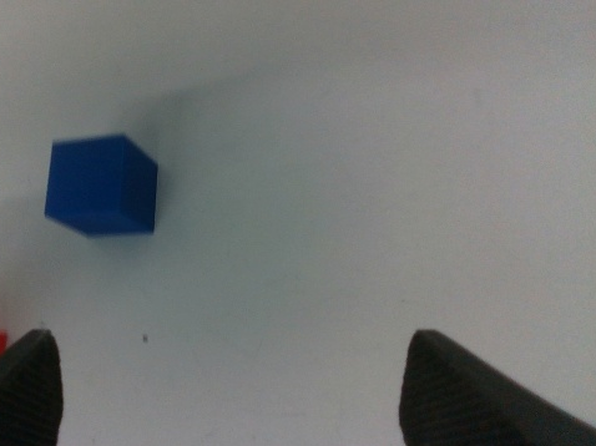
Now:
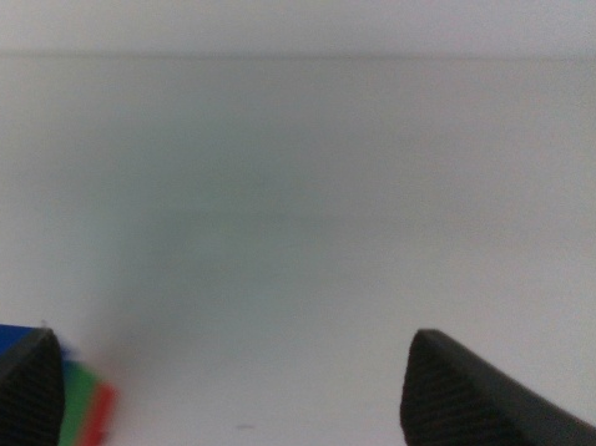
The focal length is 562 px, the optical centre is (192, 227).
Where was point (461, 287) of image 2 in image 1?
[397, 93]
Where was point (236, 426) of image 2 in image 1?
[153, 326]
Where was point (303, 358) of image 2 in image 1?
[217, 232]
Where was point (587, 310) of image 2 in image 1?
[569, 73]
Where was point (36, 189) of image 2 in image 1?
out of view
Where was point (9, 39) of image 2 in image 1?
out of view
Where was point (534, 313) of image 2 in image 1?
[495, 98]
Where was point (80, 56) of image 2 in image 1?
out of view
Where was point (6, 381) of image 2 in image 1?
on the gripper
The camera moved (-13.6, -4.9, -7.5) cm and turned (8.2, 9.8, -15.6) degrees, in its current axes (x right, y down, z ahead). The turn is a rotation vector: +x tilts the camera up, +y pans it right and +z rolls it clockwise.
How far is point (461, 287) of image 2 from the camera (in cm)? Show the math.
Match in image 1: (397, 93)
Lens distortion: small
With the camera's turn undone = (397, 93) rotated by (-8.2, -9.8, 15.6) degrees = (308, 223)
Shift in x = 308 - 461 = -153 px
Pixels from centre = 308 - 192 = 116 px
Depth = (focal length * move right - pixels from centre * move ahead) / shift = (562 * (-13.6) - 116 * (-7.5)) / (-153) = (-7643.2 - (-870)) / (-153) = -6773.2 / (-153) = 44.3 cm
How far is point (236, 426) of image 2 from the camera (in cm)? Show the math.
Match in image 1: (153, 326)
Lens distortion: small
With the camera's turn undone = (153, 326) rotated by (-8.2, -9.8, 15.6) degrees = (13, 386)
Shift in x = 13 - 236 = -223 px
Pixels from centre = 13 - 192 = -179 px
Depth = (focal length * move right - pixels from centre * move ahead) / shift = (562 * (-13.6) - (-179) * (-7.5)) / (-223) = (-7643.2 - 1342.5) / (-223) = -8985.7 / (-223) = 40.3 cm
